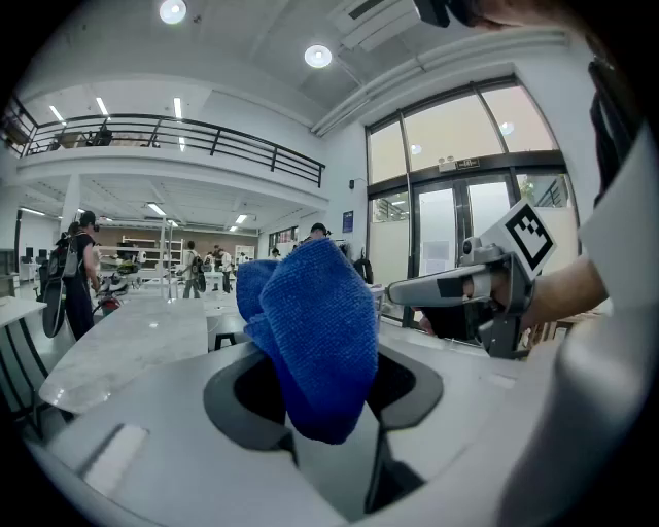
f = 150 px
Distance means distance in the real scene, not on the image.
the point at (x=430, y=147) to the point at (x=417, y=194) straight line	0.94 m
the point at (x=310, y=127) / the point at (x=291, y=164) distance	1.49 m
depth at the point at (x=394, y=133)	2.64 m
